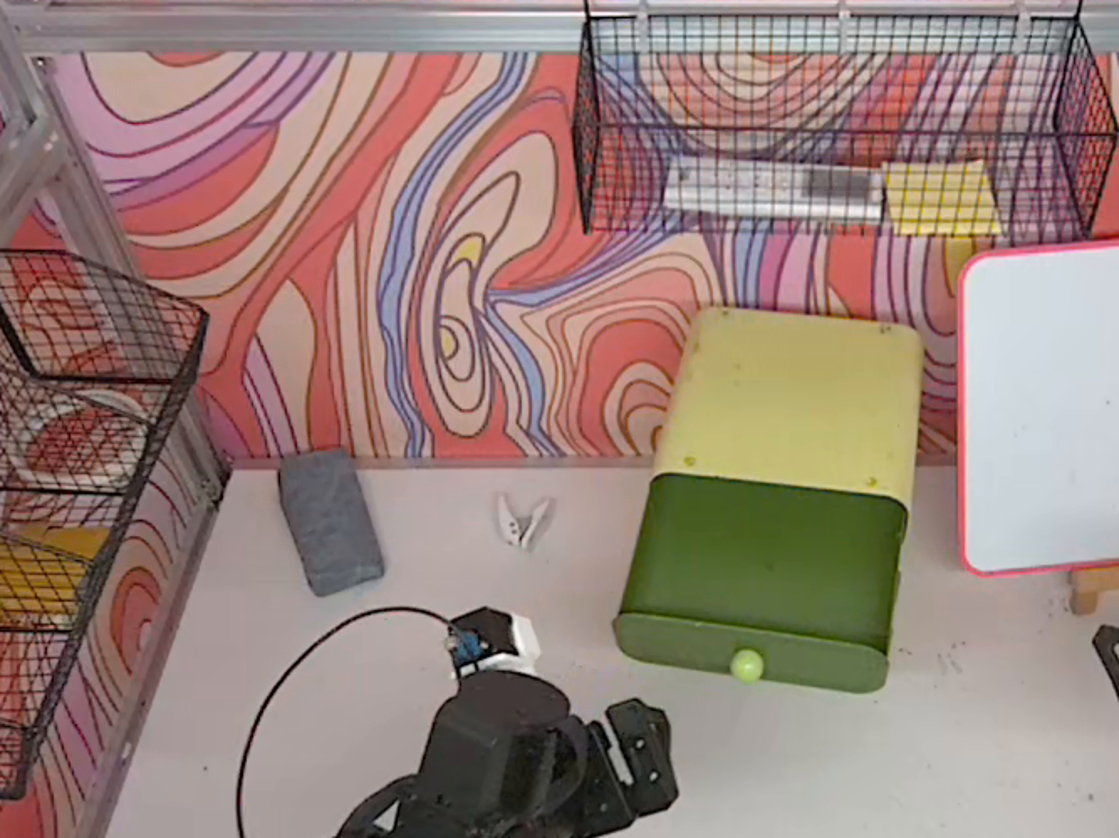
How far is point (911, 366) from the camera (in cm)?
99.9
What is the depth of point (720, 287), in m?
1.117
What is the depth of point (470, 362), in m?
1.171
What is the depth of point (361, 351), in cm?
115.9
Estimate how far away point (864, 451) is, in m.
0.921
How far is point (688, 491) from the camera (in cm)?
93.1
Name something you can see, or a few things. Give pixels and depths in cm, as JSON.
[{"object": "green top drawer", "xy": [770, 579], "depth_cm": 94.0}, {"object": "white plastic clip", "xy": [512, 532], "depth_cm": 114.2}, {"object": "grey felt eraser block", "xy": [322, 493], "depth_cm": 116.6}, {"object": "yellow pink drawer cabinet", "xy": [769, 394], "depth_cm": 97.3}]
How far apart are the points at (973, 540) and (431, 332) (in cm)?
53.5
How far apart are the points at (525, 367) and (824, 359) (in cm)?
33.5
